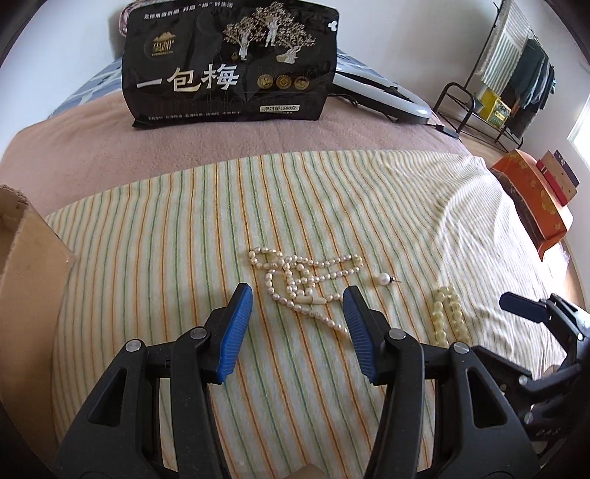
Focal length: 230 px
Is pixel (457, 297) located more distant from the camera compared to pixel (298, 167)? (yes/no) no
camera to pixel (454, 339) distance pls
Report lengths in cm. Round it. The depth is 13 centimeters.
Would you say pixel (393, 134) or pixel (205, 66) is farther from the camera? It's pixel (393, 134).
